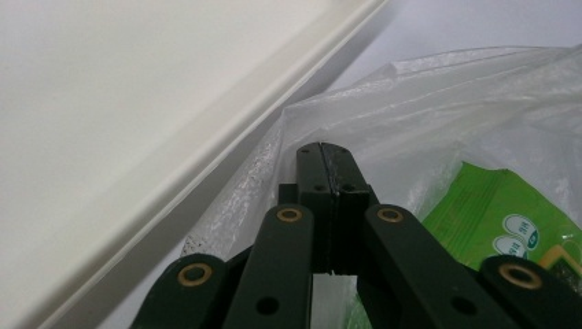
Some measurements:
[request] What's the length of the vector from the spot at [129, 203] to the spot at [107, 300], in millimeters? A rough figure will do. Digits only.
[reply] 28
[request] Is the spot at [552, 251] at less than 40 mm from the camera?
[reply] No.
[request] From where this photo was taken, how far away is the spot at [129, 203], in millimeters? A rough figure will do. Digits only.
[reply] 92
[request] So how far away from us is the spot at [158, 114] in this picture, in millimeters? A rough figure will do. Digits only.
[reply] 106
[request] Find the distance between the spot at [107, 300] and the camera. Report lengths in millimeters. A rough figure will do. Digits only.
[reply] 85
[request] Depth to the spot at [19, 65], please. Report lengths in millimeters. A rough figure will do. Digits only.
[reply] 99
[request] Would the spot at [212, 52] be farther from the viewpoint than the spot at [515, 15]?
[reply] No.
